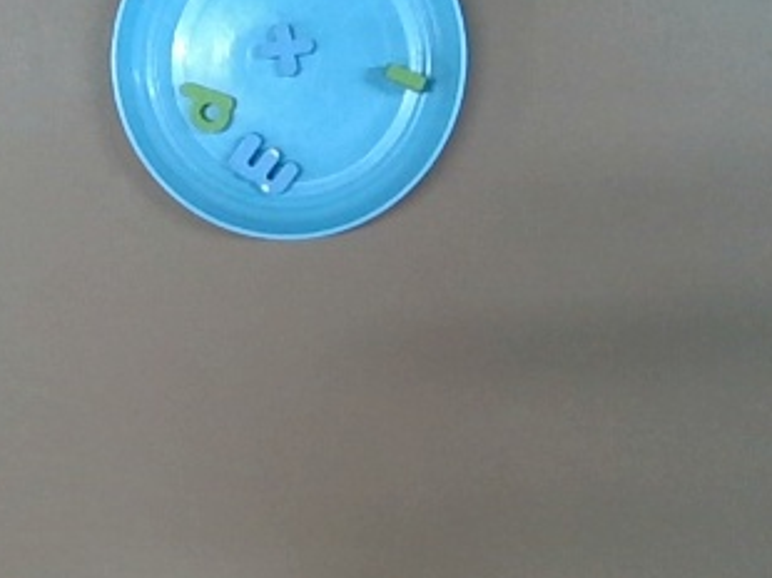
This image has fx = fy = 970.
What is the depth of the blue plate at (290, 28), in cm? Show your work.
True size ~ 19.9 cm
Edges: (113, 58), (464, 58)
Size in pixels = 464 - 113 = 351 px
Depth = focal length * true size / size in pixels = 970 * 19.9 / 351 = 55.0 cm
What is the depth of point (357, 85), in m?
0.562
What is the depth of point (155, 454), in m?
0.615
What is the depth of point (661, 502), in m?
0.603
